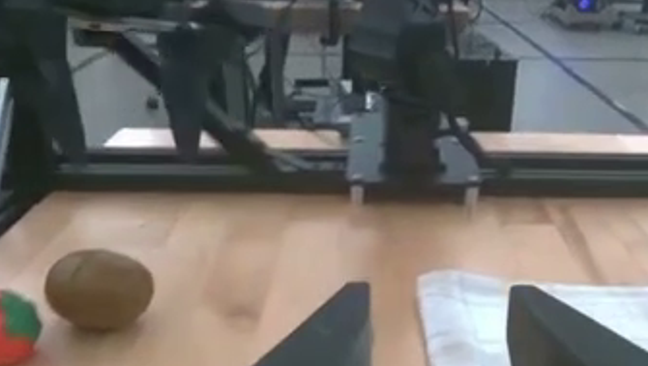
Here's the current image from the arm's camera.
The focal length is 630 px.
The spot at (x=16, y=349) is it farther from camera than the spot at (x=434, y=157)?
No
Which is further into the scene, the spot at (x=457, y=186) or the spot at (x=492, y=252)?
The spot at (x=457, y=186)
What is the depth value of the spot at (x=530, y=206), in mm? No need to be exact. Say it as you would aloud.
Five hundred sixty-nine millimetres
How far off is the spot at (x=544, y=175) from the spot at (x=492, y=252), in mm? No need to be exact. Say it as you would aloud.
One hundred forty-four millimetres
